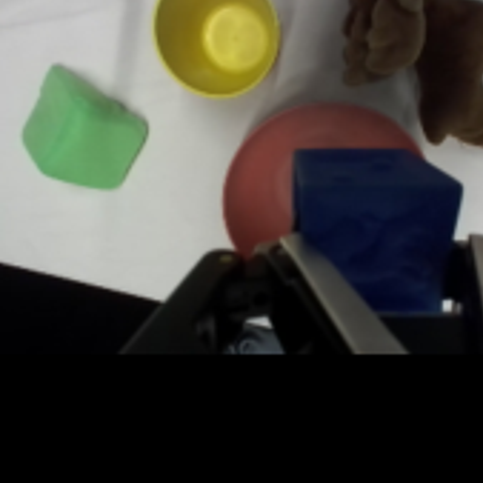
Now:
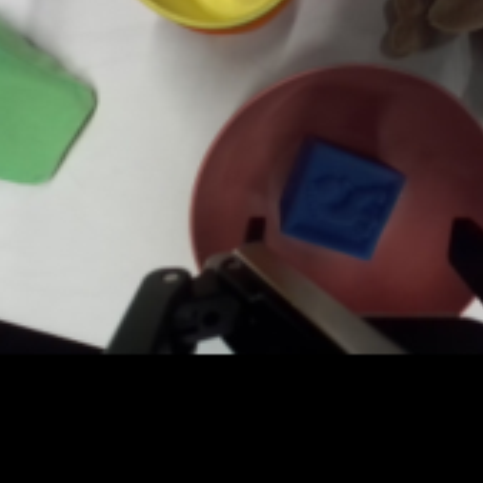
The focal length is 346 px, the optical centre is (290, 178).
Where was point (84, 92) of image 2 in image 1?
[140, 124]
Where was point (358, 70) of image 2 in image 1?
[320, 103]
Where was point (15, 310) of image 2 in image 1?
[99, 278]
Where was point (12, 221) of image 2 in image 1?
[95, 215]
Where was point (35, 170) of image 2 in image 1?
[111, 179]
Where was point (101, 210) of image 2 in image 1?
[154, 204]
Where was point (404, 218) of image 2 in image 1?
hidden
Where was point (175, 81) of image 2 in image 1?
[200, 112]
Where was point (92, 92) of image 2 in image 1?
[145, 124]
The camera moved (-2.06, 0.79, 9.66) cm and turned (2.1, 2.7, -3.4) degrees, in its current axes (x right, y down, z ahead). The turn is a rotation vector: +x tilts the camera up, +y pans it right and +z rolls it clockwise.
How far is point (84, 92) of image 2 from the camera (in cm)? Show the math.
Match in image 1: (140, 124)
Lens distortion: small
Without the rotation = (140, 124) rotated by (-2.1, -2.7, 3.4) degrees = (124, 126)
Disparity in x = 124 - 84 = 40 px
Pixels from centre = 124 - 290 = -166 px
Depth = (focal length * move right - pixels from centre * move ahead) / disparity = (346 * (-2.06) - (-166) * 9.66) / 40 = (-712.76 - (-1603.56)) / 40 = 890.8 / 40 = 22.3 cm
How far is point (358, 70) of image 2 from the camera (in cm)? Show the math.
Match in image 1: (320, 103)
Lens distortion: small
Without the rotation = (320, 103) rotated by (-2.1, -2.7, 3.4) degrees = (307, 118)
Disparity in x = 307 - 358 = -51 px
Pixels from centre = 307 - 290 = 17 px
Depth = (focal length * move right - pixels from centre * move ahead) / disparity = (346 * (-2.06) - 17 * 9.66) / (-51) = (-712.76 - 164.22) / (-51) = -876.98 / (-51) = 17.2 cm
